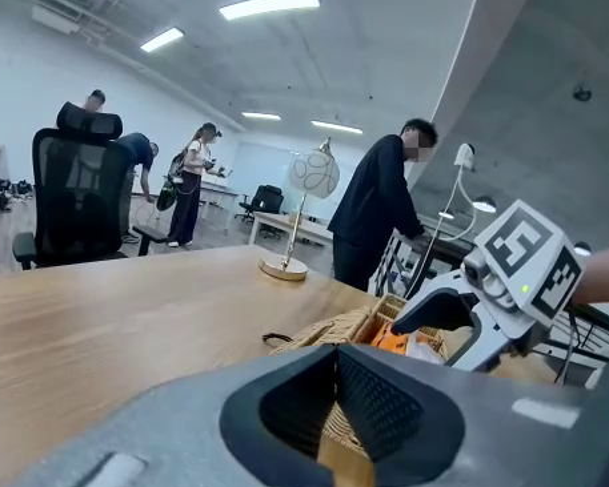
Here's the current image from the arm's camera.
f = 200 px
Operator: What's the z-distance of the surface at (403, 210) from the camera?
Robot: 94.2 cm
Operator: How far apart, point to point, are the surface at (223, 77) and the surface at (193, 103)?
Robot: 96.6 cm
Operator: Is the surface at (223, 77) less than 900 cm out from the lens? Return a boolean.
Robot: true
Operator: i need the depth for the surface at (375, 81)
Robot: 308.7 cm
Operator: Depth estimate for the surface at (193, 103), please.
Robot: 431.5 cm
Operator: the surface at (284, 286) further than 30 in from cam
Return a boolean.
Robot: false
